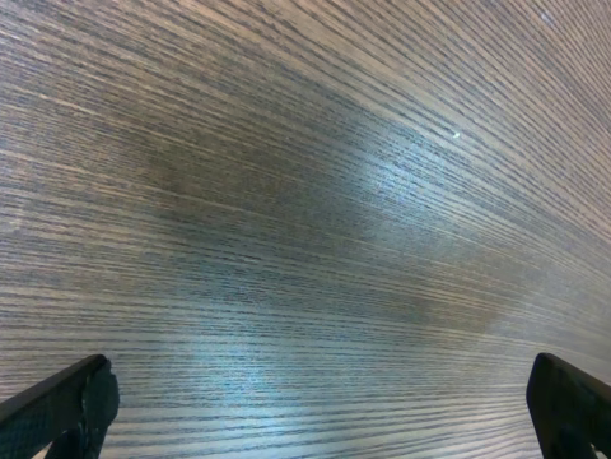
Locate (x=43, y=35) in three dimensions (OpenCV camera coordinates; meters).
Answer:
(-0.058, -0.043, 0.093)

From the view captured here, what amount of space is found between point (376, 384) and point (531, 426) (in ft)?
0.731

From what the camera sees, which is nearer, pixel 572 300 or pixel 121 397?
pixel 121 397

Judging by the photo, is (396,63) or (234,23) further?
(396,63)

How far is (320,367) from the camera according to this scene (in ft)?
0.589

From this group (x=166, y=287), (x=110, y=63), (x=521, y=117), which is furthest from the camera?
(x=521, y=117)

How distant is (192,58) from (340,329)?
4.67 inches

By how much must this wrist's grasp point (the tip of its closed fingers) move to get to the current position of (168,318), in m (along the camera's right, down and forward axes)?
(-0.047, -0.005, 0.039)

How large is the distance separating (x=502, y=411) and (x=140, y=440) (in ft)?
0.847

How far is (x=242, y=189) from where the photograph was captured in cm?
13.0

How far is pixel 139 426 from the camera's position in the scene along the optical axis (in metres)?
0.145

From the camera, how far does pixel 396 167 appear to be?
0.157m

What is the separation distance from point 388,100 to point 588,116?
0.449 ft

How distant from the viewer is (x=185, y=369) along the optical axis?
0.476ft

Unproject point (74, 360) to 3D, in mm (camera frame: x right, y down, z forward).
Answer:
(-68, 39, 124)

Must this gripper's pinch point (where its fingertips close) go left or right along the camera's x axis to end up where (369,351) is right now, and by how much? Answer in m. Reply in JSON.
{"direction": "right", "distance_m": 0.027}

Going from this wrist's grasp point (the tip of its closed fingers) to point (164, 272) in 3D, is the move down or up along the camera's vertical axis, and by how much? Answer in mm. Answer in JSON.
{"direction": "up", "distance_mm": 21}

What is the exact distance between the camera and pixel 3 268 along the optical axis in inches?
4.19

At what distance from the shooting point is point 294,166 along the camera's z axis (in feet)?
0.445

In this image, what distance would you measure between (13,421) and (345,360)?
13.8cm

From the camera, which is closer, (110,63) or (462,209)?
(110,63)

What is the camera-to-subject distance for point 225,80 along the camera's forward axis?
0.115m

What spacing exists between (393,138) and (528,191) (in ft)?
0.329

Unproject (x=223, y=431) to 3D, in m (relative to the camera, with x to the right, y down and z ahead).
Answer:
(-0.033, 0.080, 0.165)

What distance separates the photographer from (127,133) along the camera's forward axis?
10.8cm

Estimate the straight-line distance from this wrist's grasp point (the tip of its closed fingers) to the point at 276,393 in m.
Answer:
0.085

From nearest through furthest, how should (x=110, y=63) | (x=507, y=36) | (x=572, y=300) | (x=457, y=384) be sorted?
(x=110, y=63), (x=507, y=36), (x=457, y=384), (x=572, y=300)
